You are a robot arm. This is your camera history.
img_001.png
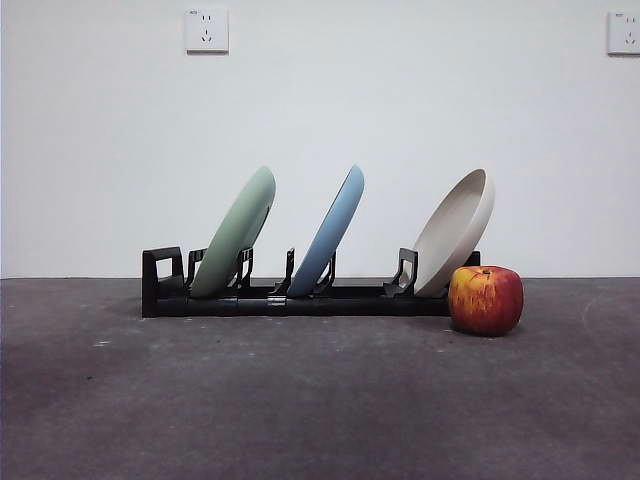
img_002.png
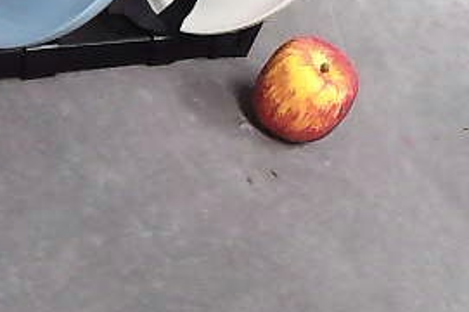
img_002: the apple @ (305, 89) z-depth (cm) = 54.5
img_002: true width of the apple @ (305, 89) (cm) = 6.8
